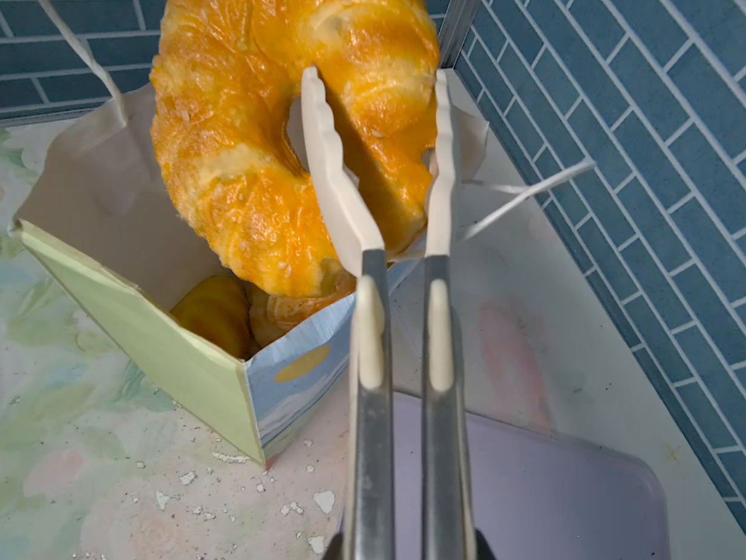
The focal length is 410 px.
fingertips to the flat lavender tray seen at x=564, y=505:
44.1 cm.
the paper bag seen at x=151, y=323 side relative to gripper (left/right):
Left.
